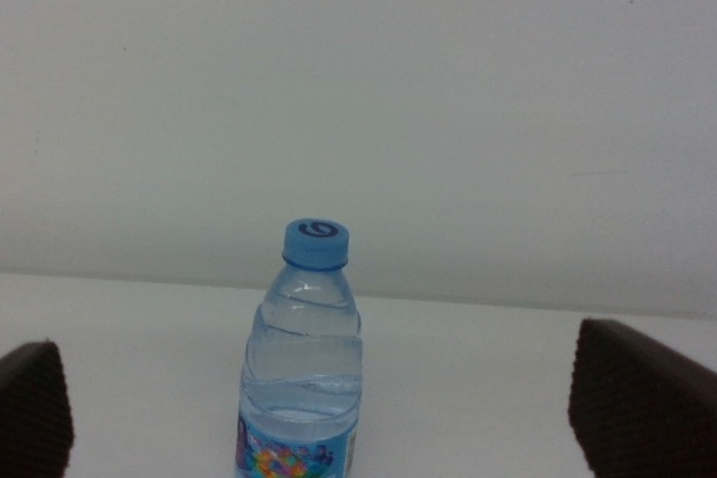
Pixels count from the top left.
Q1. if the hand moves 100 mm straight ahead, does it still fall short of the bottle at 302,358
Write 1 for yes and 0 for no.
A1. 1

